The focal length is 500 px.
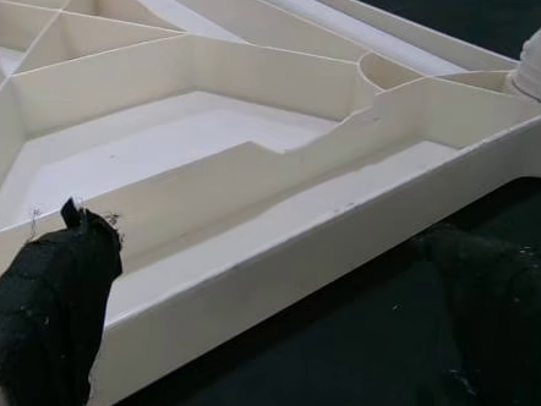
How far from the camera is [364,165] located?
22.6 centimetres

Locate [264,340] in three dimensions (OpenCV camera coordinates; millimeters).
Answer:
(-2, 43, 159)

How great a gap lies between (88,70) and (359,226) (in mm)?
163

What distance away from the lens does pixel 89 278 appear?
0.273ft

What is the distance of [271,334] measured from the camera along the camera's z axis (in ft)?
0.527

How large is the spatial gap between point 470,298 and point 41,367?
0.068 m

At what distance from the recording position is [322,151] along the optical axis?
8.37 inches

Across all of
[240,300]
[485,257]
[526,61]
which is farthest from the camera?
[526,61]

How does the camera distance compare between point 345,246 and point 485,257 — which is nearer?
point 485,257

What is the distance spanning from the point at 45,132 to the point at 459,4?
13.55 inches

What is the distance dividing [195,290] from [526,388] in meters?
0.080

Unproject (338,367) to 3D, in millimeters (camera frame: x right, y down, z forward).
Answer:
(20, 49, 153)

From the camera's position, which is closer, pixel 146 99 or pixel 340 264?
pixel 340 264

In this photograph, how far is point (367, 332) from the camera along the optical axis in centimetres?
16.2

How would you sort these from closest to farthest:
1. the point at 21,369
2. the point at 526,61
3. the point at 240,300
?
the point at 21,369
the point at 240,300
the point at 526,61

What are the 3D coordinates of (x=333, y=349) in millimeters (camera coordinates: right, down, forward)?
(19, 45, 158)

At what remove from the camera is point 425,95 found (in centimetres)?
23.5

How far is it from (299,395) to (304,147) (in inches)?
3.86

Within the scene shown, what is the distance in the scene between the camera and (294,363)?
0.153 m

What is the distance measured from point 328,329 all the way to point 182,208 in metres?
0.066

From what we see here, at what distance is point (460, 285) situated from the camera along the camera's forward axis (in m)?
0.091

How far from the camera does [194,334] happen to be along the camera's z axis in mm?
143

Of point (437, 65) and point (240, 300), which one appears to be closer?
point (240, 300)
